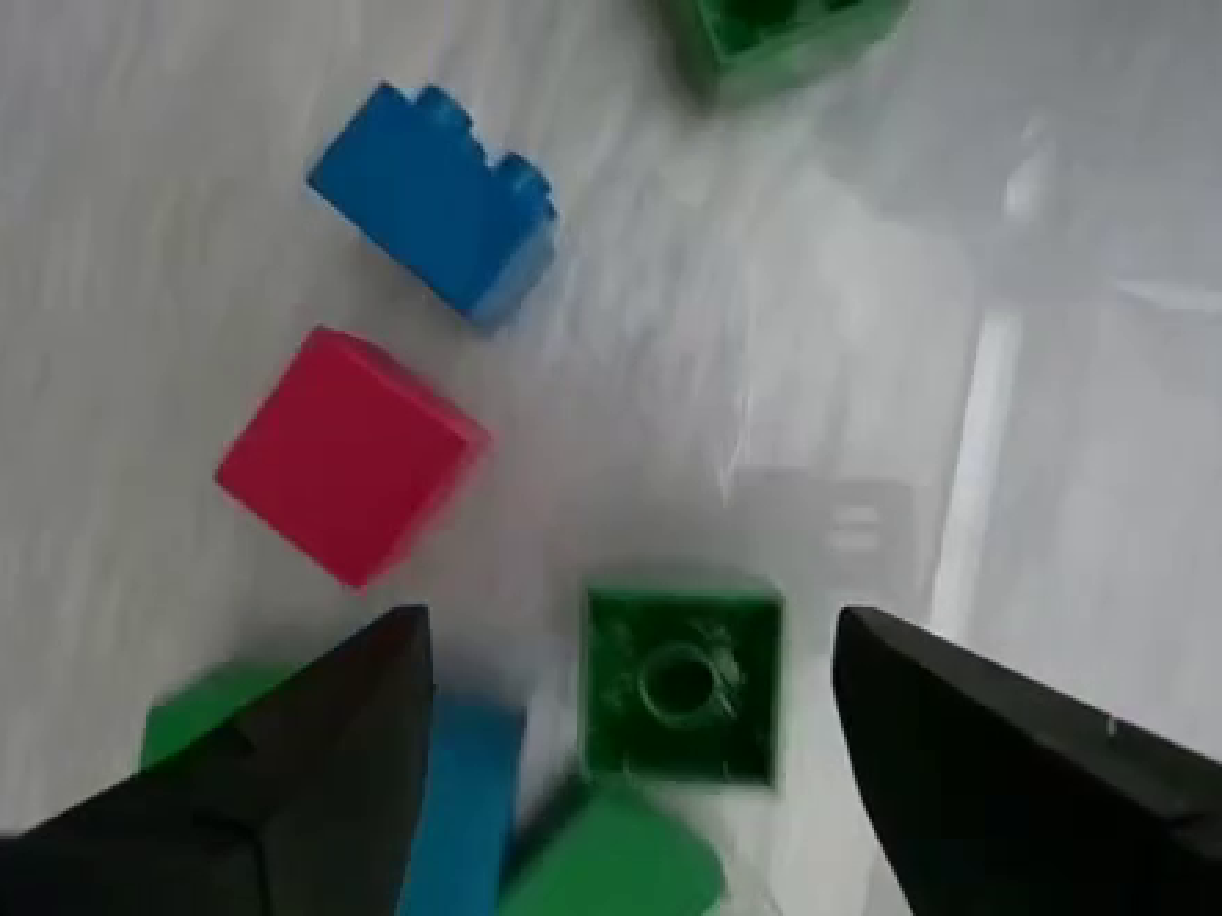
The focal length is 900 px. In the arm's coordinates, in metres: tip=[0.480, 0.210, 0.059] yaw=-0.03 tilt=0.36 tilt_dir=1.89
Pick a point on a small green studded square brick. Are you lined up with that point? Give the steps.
Small green studded square brick: pixel (679, 680)
Where the gripper would land: (636, 612)
Offset right in the image ~ 0.007 m
Offset up in the image ~ -0.011 m
Image right, in the arm's axes = (cos(yaw), sin(yaw)) = (cos(-0.03), sin(-0.03)) = (1.000, -0.030)
Image up, in the arm's axes = (-sin(yaw), cos(yaw)) = (0.030, 1.000)
Move = offset right * image right + offset up * image up = 0.007 * (1.000, -0.030) + (-0.011) * (0.030, 1.000) = (0.007, -0.011) m
Goal = tip + move = (0.480, 0.210) + (0.007, -0.011) = (0.487, 0.199) m
Distance to move = sqrt(0.007**2 + (-0.011)**2) = 0.013 m
Lined up (within 0.02 m)? 0.013 < 0.02, so yes
